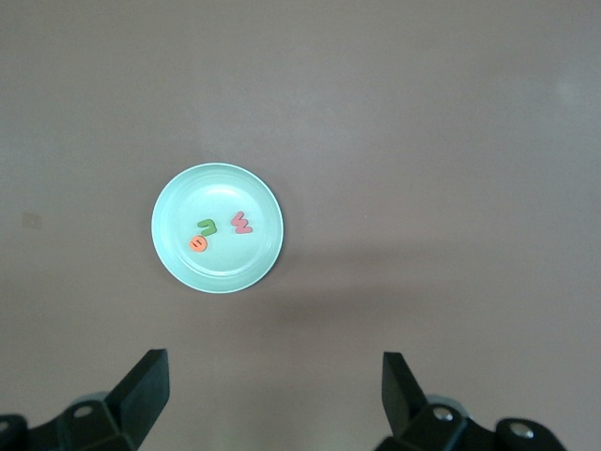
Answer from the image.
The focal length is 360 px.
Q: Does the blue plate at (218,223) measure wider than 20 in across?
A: no
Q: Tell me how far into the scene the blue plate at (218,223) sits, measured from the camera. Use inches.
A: 22.3 in
